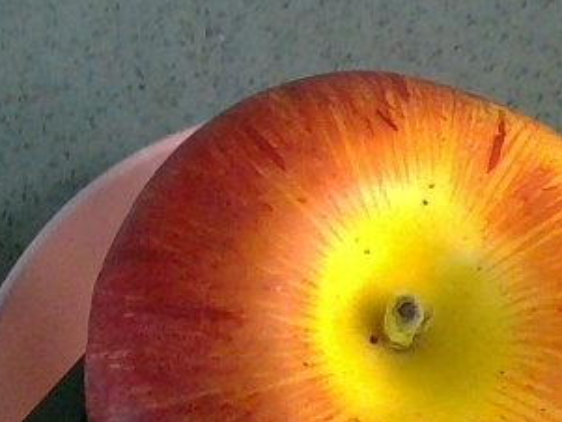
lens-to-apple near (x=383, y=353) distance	7.6 centimetres
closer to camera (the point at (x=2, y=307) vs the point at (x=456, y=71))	the point at (x=2, y=307)
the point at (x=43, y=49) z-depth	24.2 centimetres
